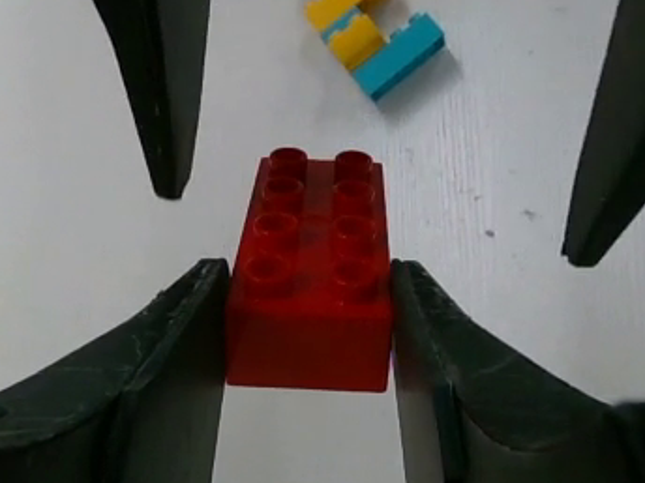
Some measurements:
Operator: how far between the surface at (522, 128) and the red lego @ (308, 270)
Roughly is fine.
Robot: about 354 millimetres
Operator: Tell me the distance between the camera and the surface at (383, 261). Roughly is fine.
Robot: about 149 millimetres
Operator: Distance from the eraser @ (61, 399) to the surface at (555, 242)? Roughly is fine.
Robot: can't see any eraser
Operator: How far back from the lens is the surface at (625, 87)? Roughly is fine.
Robot: about 143 millimetres
